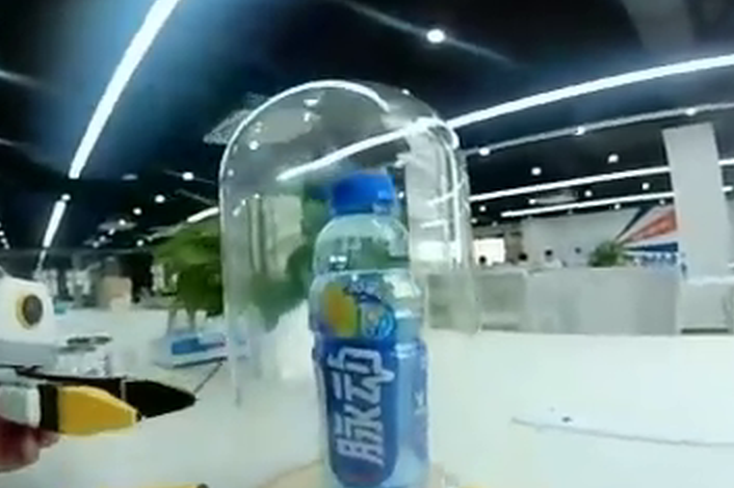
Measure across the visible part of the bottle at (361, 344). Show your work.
Physical span ≈ 6.1 cm
Edge pixels: (315, 346), (423, 342)
Span in the image = sqrt((423 - 315)^2 + (346 - 342)^2) = 108 px
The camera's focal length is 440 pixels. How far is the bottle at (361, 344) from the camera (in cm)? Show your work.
Depth = focal length * physical span / span in the image = 440 * 6.1 / 108 = 24.9 cm
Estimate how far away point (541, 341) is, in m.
0.927
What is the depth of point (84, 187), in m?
4.837
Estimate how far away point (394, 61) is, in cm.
330.6
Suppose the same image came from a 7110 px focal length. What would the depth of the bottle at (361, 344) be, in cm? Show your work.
Depth = focal length * physical span / span in the image = 7110 * 6.1 / 108 = 401.6 cm
